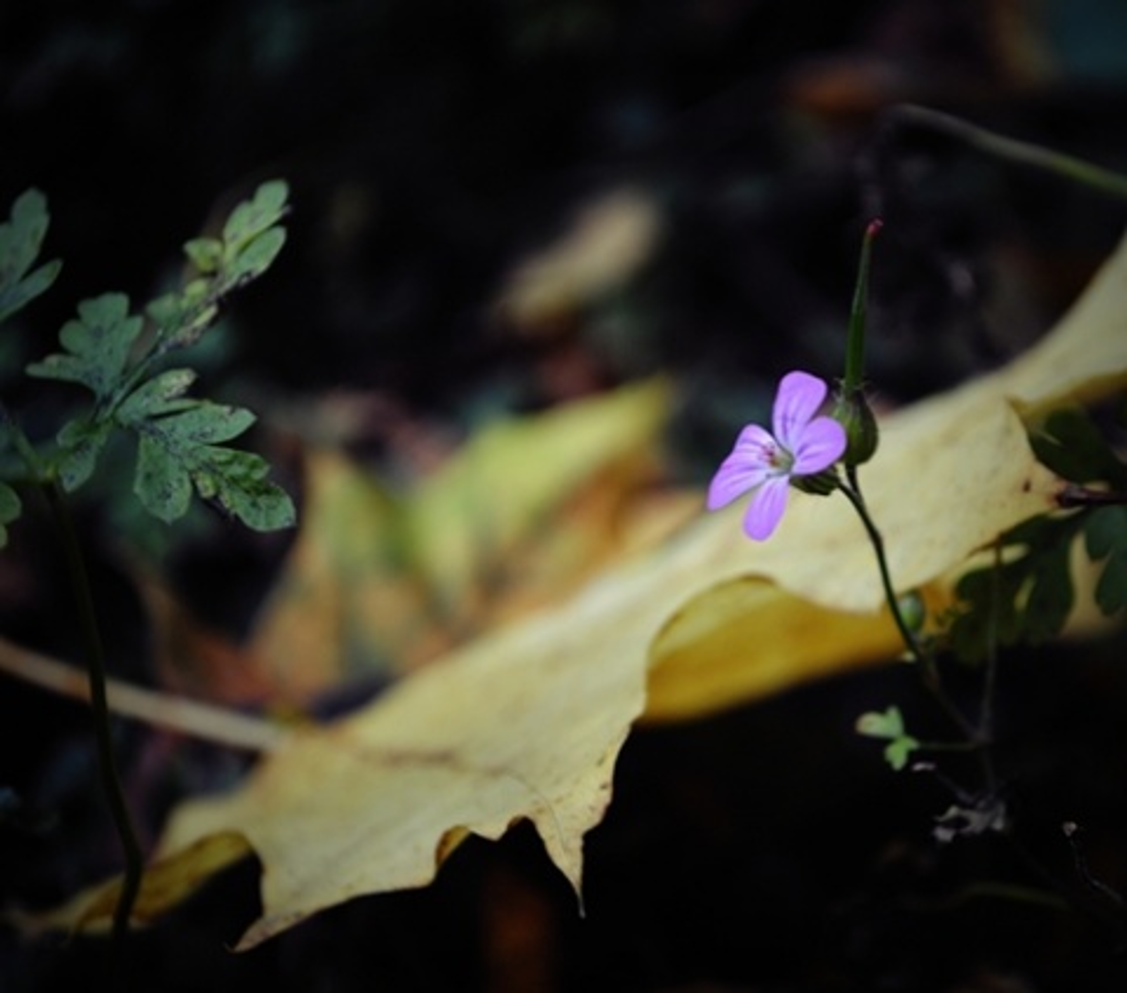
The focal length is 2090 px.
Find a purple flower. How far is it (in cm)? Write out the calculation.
Location: (778, 454)
Opposite edges: (745, 531), (825, 386)
Apparent size = √((825 - 745)² + (531 - 386)²) = 166 px
Actual size ≈ 1.4 cm
Depth = focal length · actual size / apparent size = 2090 · 1.4 / 166 = 17.6 cm
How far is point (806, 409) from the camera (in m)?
0.18
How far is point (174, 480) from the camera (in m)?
0.18
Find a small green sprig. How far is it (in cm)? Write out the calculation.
Location: (163, 390)
Opposite edges: (142, 503), (264, 184)
Apparent size = √((264 - 142)² + (503 - 184)²) = 342 px
Actual size ≈ 3.1 cm
Depth = focal length · actual size / apparent size = 2090 · 3.1 / 342 = 18.9 cm
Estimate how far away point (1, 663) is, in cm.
26.9
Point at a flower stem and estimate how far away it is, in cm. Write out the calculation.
Location: (99, 714)
Opposite edges: (57, 480), (118, 968)
Apparent size = √((118 - 57)² + (968 - 480)²) = 492 px
Actual size ≈ 4.5 cm
Depth = focal length · actual size / apparent size = 2090 · 4.5 / 492 = 19.1 cm
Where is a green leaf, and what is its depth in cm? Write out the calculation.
Location: (207, 468)
Opposite edges: (132, 426), (294, 512)
Apparent size = √((294 - 132)² + (512 - 426)²) = 183 px
Actual size ≈ 1.6 cm
Depth = focal length · actual size / apparent size = 2090 · 1.6 / 183 = 18.3 cm
